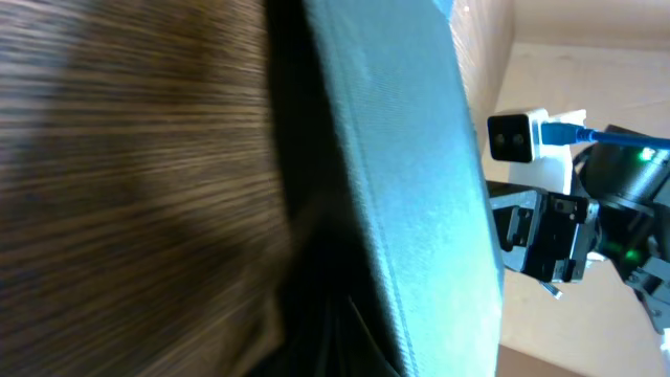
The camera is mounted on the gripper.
Question: The spot at pixel x=246, y=181 and the spot at pixel x=627, y=220: distance in m? Just the number.
Answer: 0.336

Question: The spot at pixel x=621, y=173 and the spot at pixel x=621, y=122: distance in m? Just the number.
Answer: 0.591

Question: The spot at pixel x=186, y=201 and the spot at pixel x=526, y=295: distance in m? Just the number.
Answer: 0.957

Question: Depth to the spot at pixel x=246, y=181, please. Measure in m. Just the number.
Answer: 0.100

